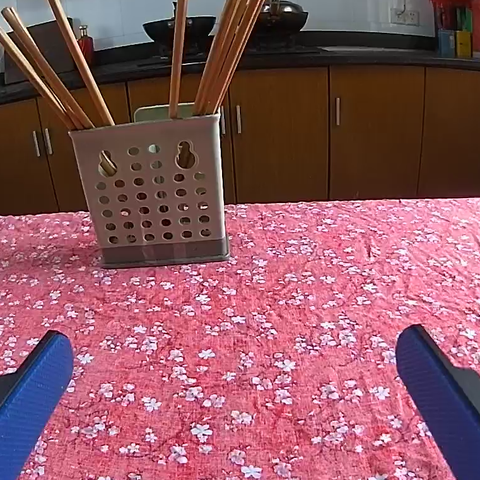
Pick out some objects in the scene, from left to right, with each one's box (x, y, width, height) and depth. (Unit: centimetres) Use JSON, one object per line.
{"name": "brown wooden chopstick", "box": [2, 7, 92, 122], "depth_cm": 25.6}
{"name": "perforated plastic utensil holder", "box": [70, 114, 159, 153], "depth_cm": 34.0}
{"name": "black wok", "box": [143, 16, 73, 38], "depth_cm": 145.6}

